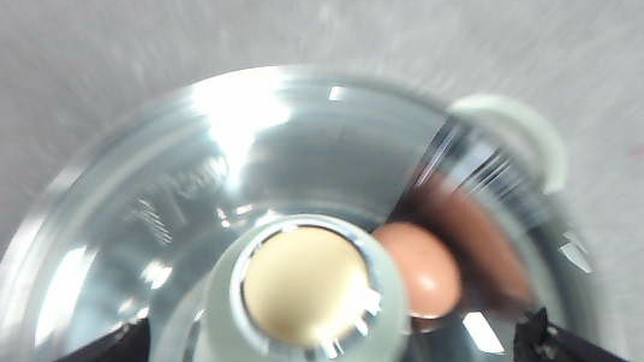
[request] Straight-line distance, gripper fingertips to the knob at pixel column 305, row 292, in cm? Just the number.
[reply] 4.2
